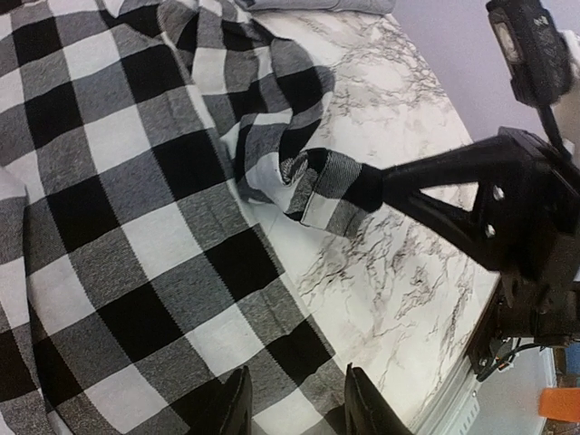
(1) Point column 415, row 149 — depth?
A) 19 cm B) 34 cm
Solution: B
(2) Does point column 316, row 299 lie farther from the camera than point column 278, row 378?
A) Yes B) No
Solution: A
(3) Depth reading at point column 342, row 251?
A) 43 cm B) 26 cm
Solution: B
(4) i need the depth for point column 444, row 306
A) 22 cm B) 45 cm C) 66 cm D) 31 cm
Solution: D
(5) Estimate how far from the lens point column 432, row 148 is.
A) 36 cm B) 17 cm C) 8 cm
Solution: A
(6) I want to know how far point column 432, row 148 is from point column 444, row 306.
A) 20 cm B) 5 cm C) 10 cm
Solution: A
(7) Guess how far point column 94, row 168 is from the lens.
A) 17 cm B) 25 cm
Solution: A
